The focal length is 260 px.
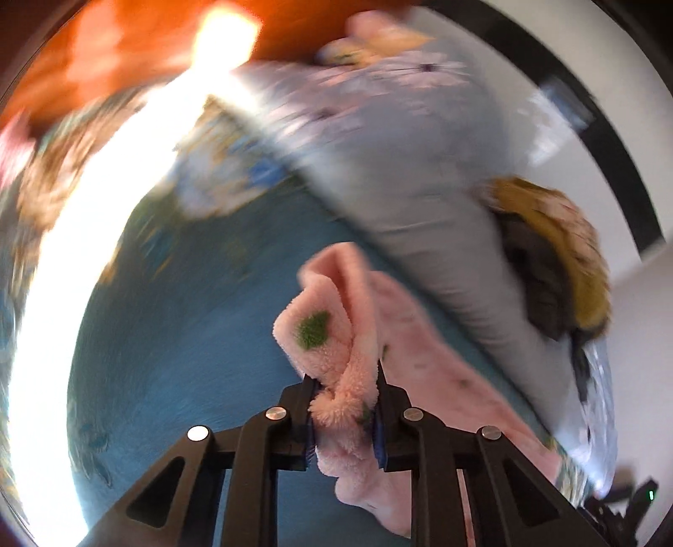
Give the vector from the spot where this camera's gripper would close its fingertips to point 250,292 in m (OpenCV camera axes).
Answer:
(-0.088, -0.036, 0.119)

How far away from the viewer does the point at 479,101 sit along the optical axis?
535mm

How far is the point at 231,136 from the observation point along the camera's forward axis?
330 millimetres

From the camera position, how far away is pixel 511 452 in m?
0.052

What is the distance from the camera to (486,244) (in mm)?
425

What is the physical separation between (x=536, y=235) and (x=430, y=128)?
339 millimetres

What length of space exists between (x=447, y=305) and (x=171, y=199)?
0.389 meters

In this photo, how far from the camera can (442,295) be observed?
0.341 meters

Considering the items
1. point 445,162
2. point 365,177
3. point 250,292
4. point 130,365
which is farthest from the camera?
point 445,162

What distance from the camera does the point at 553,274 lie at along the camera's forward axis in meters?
0.375

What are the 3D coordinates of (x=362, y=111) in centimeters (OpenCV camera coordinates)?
(4.5, -34.2, 40.0)

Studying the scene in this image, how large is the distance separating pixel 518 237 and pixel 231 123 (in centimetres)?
57.1

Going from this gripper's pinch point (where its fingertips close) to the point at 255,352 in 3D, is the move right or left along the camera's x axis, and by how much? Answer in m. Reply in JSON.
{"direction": "left", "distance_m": 0.076}

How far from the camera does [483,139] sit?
1.937ft

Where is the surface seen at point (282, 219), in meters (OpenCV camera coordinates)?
(-0.070, -0.091, 0.307)

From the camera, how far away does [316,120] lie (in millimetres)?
318

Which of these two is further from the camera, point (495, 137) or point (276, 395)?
point (495, 137)

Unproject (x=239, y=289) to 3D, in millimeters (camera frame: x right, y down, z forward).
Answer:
(-98, -4, 247)

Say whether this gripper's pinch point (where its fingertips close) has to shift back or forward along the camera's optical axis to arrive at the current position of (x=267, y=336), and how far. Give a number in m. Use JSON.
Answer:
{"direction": "forward", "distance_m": 0.108}

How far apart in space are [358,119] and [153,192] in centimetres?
34.4

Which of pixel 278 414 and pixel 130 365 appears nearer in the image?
pixel 278 414

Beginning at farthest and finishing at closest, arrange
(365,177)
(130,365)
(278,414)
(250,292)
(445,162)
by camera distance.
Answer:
(445,162) > (365,177) > (250,292) > (130,365) > (278,414)

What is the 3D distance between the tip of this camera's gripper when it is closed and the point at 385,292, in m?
0.102

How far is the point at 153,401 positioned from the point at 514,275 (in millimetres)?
597

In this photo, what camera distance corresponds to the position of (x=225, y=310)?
0.758 ft

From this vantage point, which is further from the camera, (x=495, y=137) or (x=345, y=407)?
(x=495, y=137)
